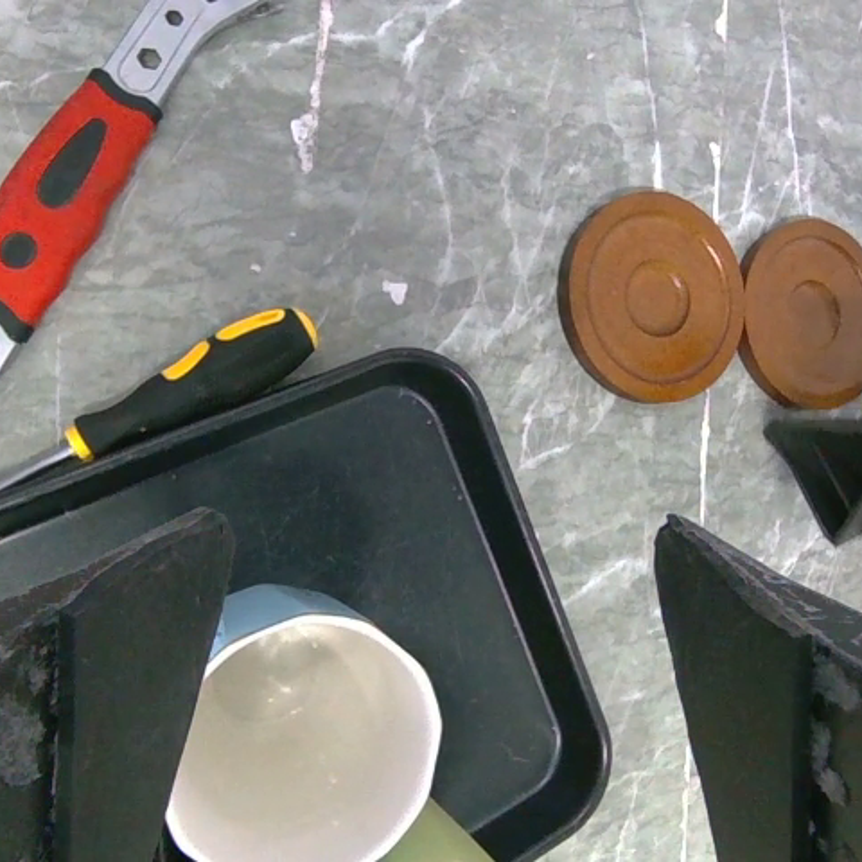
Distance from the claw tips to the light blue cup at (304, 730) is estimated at 7.5 inches.
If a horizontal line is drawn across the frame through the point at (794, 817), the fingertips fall above it.
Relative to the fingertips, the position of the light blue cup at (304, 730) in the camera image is lower.
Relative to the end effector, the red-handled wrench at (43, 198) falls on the left.
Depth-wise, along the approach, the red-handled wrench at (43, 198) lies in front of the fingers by 6.8 inches.
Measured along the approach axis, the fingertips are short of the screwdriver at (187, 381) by 4.9 inches.
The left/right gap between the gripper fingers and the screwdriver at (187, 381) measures 4.1 inches to the left.
